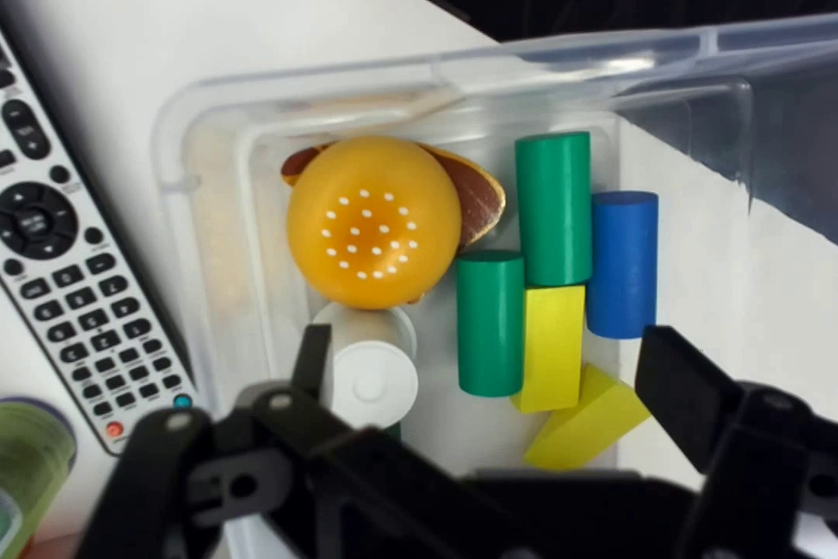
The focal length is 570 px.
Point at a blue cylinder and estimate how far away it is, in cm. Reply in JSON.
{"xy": [623, 265], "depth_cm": 23.8}
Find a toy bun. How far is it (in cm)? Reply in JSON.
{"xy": [372, 226], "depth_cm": 21.0}
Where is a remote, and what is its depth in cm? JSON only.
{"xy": [35, 221], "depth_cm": 20.8}
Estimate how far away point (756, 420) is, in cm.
10.8
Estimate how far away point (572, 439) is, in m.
0.273
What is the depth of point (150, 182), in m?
0.229
